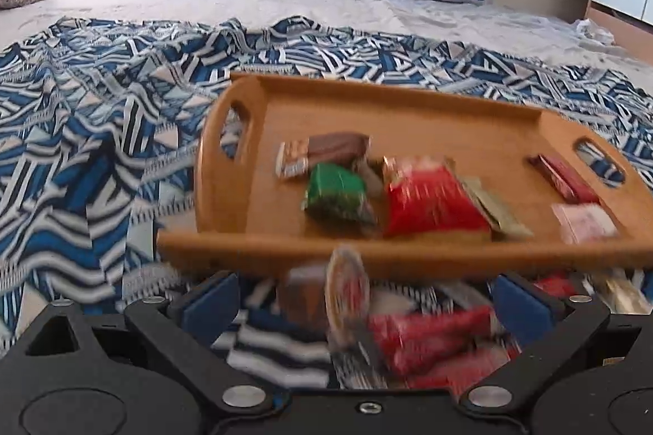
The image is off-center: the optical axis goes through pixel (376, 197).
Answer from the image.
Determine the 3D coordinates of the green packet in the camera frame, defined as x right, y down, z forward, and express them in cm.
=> -1.9, 1.1, 24.0
